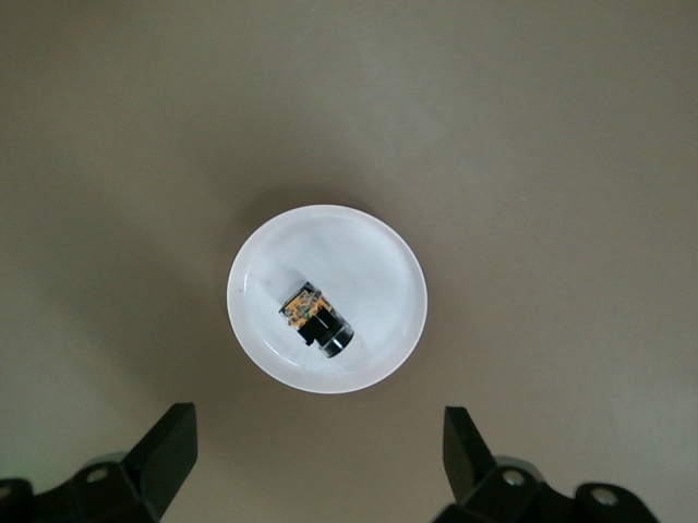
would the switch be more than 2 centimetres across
Yes
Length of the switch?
It measures roughly 7 centimetres.
